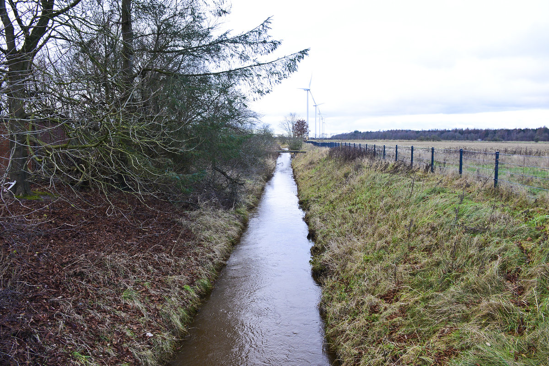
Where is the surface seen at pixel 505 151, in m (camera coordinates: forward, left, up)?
(23.55, -16.77, 2.27)

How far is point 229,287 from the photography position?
6.99 m

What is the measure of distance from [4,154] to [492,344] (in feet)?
32.9

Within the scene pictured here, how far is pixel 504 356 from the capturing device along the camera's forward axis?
10.1 ft

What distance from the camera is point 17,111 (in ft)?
20.2

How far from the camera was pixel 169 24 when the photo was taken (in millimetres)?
8164

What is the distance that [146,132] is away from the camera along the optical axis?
6.89 metres

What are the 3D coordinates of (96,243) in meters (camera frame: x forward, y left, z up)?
(5.88, 3.22, -1.09)

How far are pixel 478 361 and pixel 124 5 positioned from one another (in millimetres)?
9553

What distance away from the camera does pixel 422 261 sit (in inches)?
211

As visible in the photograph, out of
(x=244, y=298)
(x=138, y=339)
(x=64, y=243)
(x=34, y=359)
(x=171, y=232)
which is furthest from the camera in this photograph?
(x=171, y=232)

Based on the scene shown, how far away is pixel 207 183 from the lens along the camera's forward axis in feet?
39.0

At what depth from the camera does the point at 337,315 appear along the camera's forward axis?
5367mm

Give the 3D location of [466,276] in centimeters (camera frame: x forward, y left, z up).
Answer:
(448, -265, -128)

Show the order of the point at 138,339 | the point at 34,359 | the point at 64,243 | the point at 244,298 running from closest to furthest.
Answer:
1. the point at 34,359
2. the point at 138,339
3. the point at 64,243
4. the point at 244,298

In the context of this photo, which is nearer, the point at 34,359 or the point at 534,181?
the point at 34,359

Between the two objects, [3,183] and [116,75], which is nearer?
[3,183]

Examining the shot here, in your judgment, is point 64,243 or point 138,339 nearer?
point 138,339

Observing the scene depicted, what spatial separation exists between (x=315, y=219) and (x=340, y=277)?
450cm

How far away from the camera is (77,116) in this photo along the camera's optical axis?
19.5 ft

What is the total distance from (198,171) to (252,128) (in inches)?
211

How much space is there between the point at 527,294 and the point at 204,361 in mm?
4219

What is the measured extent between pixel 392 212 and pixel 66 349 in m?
6.75
